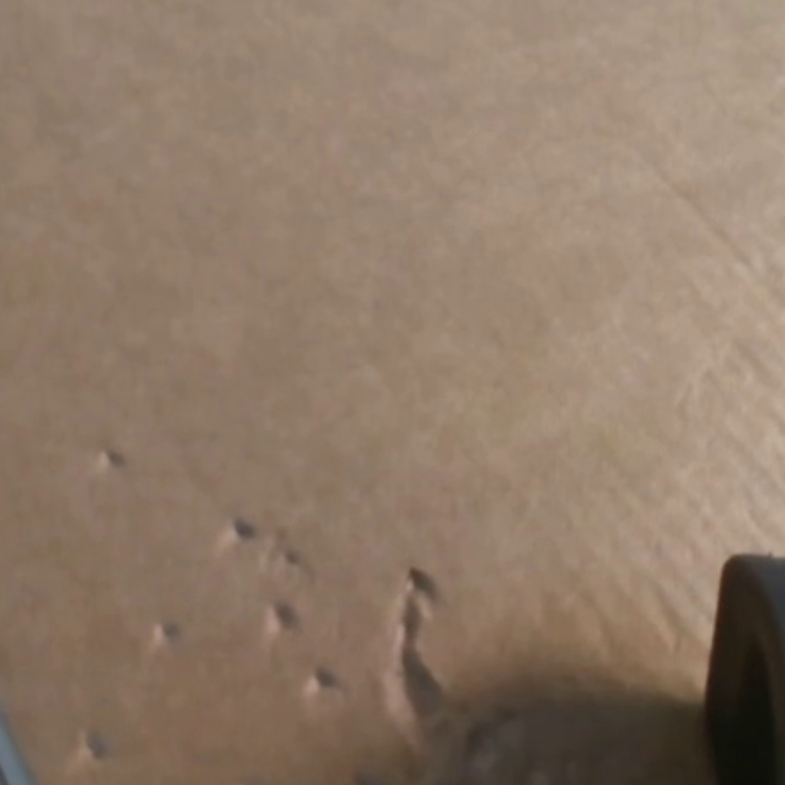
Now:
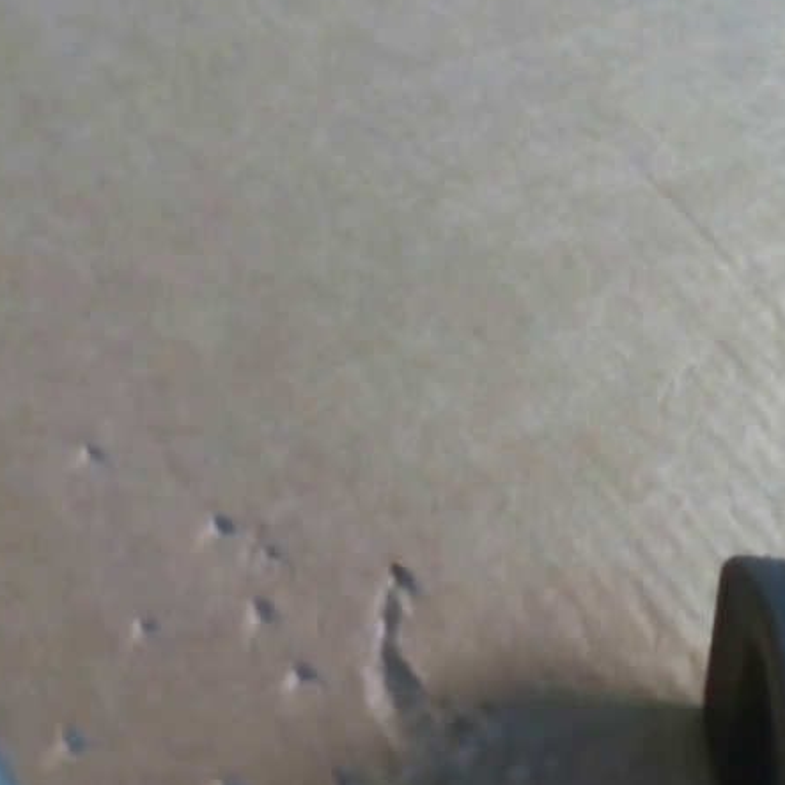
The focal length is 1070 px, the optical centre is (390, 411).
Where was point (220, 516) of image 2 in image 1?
[240, 521]
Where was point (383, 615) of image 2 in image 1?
[403, 620]
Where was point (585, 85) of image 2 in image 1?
[601, 86]
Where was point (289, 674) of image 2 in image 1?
[310, 679]
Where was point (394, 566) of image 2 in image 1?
[413, 571]
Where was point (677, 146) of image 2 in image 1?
[694, 146]
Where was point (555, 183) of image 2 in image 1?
[571, 185]
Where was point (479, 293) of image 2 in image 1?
[496, 296]
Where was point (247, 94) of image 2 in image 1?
[262, 97]
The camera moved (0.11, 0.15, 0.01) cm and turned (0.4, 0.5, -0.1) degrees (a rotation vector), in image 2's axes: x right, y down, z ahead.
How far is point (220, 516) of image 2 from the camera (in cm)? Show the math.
In image 1: (240, 521)
Lens distortion: small
Corrected for the turn = (240, 521) rotated by (-0.4, -0.5, 0.1) degrees = (230, 528)
Shift in y = 528 - 516 = 12 px
Pixels from centre = 528 - 411 = 117 px
Depth = (focal length * move down - pixels from centre * move ahead) / shift = (1070 * 0.15 - 117 * 0.01) / 12 = (160.5 - 1.17) / 12 = 159.33 / 12 = 13.3 cm
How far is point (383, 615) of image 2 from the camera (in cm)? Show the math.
In image 1: (403, 620)
Lens distortion: small
Corrected for the turn = (403, 620) rotated by (-0.4, -0.5, 0.1) degrees = (393, 628)
Shift in y = 628 - 615 = 13 px
Pixels from centre = 628 - 411 = 217 px
Depth = (focal length * move down - pixels from centre * move ahead) / shift = (1070 * 0.15 - 217 * 0.01) / 13 = (160.5 - 2.17) / 13 = 158.33 / 13 = 12.2 cm
